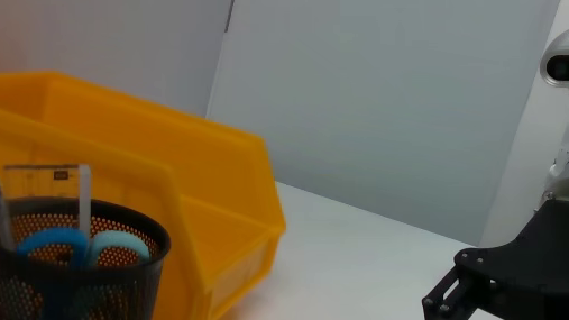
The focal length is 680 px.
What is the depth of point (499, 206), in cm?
247.4
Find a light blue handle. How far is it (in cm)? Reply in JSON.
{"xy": [107, 239], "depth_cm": 28.9}
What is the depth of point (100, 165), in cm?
38.5
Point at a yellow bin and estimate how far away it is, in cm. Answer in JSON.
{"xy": [191, 172], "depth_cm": 51.1}
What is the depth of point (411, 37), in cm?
83.7
